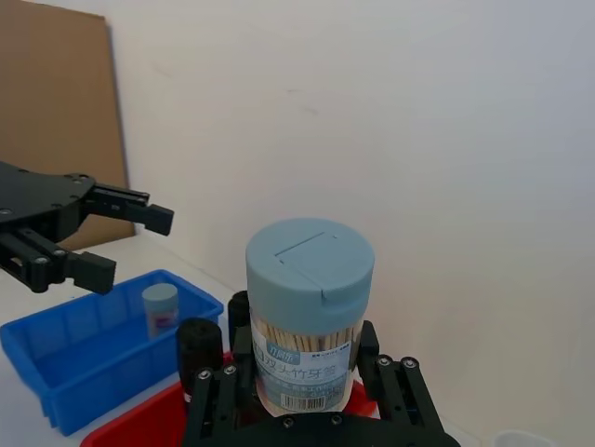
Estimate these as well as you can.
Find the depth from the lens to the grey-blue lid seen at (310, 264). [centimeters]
around 12.6 centimeters
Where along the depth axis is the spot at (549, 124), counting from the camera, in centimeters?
around 31.4 centimeters
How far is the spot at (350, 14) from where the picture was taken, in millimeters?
around 416 millimeters
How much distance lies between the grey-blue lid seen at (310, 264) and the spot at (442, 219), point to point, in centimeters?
around 31.9 centimeters
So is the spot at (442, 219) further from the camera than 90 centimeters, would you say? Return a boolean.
false
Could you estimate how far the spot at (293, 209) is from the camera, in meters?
around 0.560 meters
